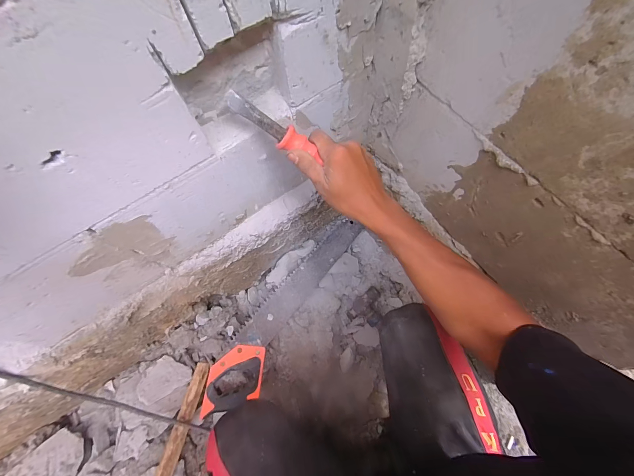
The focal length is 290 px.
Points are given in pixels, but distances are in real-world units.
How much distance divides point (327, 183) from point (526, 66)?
22.6 centimetres

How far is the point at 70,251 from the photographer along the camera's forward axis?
34.4 centimetres

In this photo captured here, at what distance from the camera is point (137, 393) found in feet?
2.021

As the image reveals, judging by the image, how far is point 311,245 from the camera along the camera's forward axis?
0.738 meters

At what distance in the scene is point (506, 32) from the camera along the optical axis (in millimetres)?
268

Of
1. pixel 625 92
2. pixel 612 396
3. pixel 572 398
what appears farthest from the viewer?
pixel 572 398

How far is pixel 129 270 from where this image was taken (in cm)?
44.8

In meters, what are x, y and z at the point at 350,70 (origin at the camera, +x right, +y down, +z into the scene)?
(0.046, -0.232, 0.399)

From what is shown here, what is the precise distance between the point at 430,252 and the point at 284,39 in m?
0.296

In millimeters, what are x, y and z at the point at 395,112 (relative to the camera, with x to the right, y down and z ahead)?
(122, -195, 447)

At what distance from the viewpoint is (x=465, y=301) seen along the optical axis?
0.349 metres

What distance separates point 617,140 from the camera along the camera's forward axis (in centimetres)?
24.3

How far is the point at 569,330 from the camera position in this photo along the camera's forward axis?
40.0 cm

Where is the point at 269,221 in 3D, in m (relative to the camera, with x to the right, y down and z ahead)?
(-0.091, -0.031, 0.552)

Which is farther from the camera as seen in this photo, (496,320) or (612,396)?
(496,320)

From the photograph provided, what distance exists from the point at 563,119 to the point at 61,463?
960mm

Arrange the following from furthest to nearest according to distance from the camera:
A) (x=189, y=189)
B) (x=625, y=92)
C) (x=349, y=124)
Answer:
(x=349, y=124), (x=189, y=189), (x=625, y=92)

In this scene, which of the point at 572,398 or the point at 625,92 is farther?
the point at 572,398

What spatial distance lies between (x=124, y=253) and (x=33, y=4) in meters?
0.298

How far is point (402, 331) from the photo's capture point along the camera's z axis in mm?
490

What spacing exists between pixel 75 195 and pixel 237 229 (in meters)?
0.260

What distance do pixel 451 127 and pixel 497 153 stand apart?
0.228ft

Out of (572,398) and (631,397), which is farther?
(572,398)
